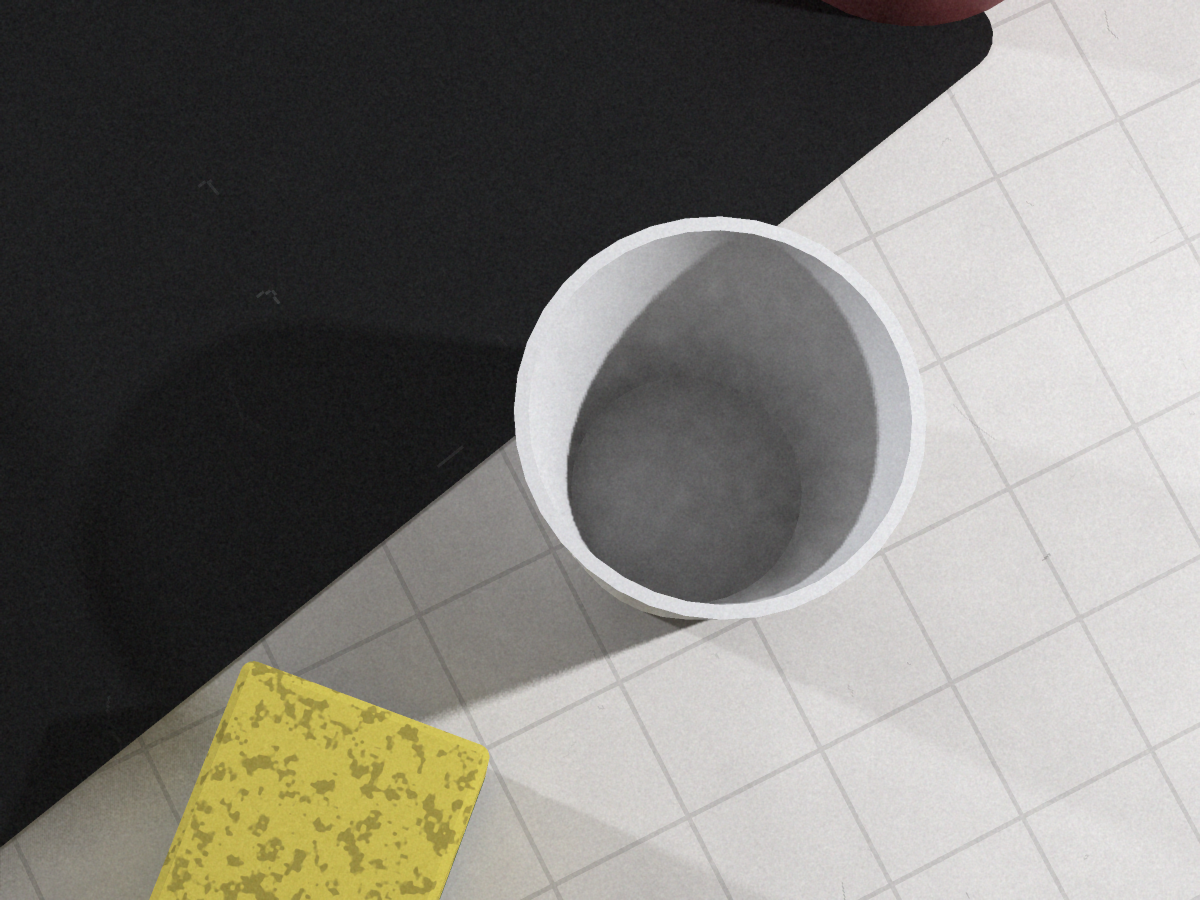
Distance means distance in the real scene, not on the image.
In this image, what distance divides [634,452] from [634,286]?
6.1cm

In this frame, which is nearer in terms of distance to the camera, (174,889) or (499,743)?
(174,889)

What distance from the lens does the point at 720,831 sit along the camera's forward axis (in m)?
0.62

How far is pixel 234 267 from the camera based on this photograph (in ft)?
2.11

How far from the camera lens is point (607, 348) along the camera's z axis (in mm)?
608

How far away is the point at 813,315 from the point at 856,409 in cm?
2.3

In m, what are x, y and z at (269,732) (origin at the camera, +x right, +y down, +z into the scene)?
(-0.070, 0.060, 0.581)

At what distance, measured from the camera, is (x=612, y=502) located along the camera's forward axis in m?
0.63

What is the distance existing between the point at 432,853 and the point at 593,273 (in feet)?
0.42

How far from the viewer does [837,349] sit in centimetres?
59.3

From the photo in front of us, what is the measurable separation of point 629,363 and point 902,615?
0.09 metres

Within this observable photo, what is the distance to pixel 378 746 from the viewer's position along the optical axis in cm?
58.2

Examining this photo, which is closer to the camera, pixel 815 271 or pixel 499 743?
pixel 815 271

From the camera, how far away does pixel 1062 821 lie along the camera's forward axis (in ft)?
2.06

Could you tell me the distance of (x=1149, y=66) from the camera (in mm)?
670

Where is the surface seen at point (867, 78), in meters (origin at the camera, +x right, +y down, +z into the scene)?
(0.065, -0.090, 0.664)

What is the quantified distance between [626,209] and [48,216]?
137mm

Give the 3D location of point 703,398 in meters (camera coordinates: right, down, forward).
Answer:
(0.024, -0.012, 0.639)

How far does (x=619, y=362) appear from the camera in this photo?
619mm

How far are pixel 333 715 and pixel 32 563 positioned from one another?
89mm

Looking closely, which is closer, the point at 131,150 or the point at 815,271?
the point at 815,271
